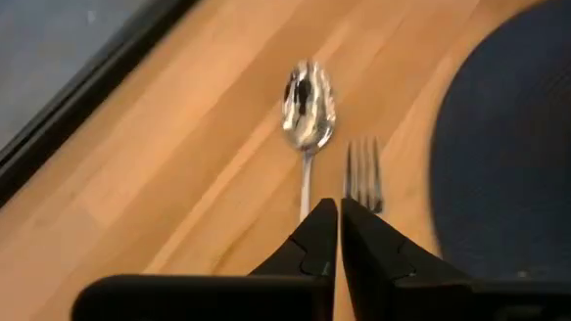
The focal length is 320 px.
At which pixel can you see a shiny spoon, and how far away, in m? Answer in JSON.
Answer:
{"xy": [308, 106], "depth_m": 0.251}

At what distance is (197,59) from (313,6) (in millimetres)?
124

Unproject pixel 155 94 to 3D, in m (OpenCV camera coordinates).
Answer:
(-0.119, -0.060, 0.293)

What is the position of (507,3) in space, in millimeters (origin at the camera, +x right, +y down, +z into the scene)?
(199, -141, 271)

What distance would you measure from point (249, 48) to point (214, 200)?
14.8 cm

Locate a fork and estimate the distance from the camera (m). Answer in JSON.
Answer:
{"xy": [364, 170], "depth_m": 0.232}

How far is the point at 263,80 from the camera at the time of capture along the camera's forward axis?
0.280 m

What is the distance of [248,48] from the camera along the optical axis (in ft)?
0.979

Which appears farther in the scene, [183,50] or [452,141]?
[183,50]

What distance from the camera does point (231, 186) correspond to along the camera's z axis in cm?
24.4

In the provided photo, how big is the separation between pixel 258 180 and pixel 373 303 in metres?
0.186

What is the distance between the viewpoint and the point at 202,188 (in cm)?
24.7

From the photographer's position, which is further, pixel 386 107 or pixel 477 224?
pixel 386 107

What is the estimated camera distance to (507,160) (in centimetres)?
21.3

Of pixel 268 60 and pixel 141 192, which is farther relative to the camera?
pixel 268 60

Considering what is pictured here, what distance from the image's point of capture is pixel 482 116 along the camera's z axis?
22.9 cm

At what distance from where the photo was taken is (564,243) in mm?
187

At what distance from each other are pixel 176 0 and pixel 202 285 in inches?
13.90

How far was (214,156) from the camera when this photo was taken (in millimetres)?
257
